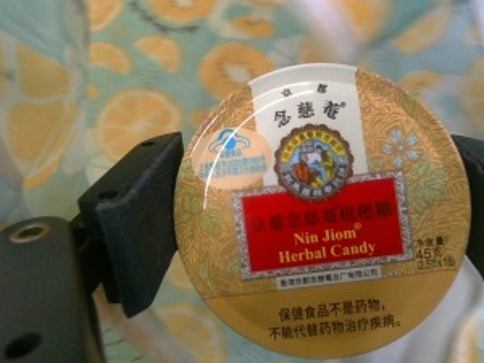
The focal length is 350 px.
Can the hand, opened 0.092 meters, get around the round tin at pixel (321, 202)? yes
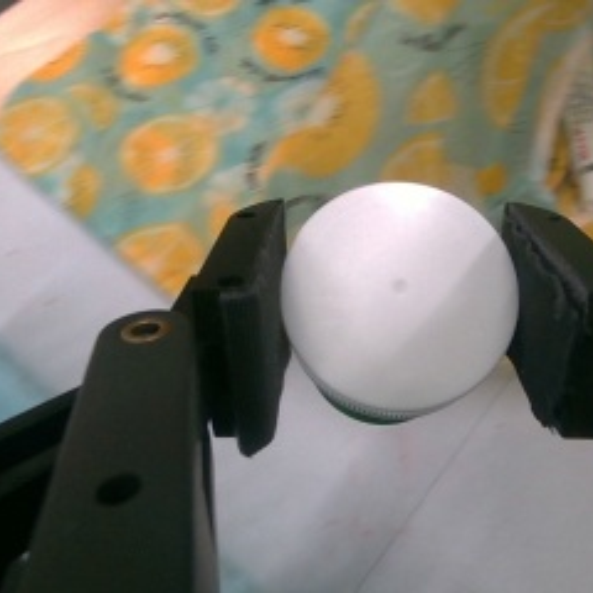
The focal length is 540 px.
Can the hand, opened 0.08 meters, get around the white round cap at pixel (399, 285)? yes
